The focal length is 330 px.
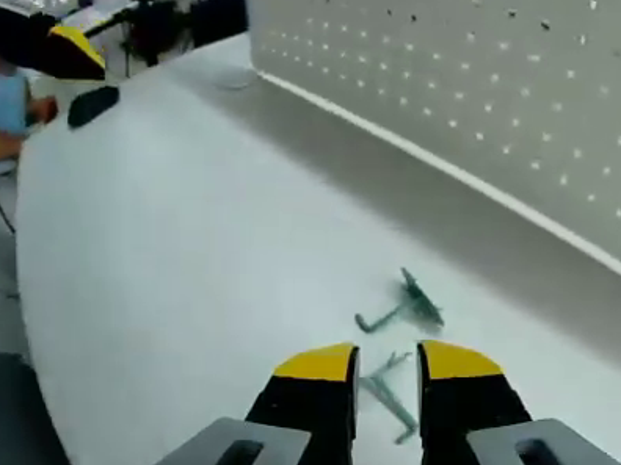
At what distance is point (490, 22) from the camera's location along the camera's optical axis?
165mm

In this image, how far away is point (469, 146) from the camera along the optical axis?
242 mm

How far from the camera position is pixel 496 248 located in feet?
0.707

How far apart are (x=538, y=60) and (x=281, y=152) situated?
233 millimetres

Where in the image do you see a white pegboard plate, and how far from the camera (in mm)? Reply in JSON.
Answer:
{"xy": [571, 35], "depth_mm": 126}

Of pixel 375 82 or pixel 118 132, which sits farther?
pixel 118 132

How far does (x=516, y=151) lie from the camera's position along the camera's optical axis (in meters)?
0.208

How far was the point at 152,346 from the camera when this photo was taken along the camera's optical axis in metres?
0.192

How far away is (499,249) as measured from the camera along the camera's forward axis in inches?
8.45

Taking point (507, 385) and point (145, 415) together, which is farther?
point (145, 415)

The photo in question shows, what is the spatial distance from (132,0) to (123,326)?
71.8cm

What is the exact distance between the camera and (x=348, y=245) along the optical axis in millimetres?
233

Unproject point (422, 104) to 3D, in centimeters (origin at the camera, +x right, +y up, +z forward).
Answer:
(9.2, 10.9, 25.4)

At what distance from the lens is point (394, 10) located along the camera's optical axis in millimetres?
217

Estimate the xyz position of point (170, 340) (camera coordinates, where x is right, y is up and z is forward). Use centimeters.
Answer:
(-9.3, -7.1, 19.5)

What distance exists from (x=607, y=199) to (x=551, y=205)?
4.9 centimetres

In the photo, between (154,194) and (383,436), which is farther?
(154,194)

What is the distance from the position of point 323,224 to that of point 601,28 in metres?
0.234
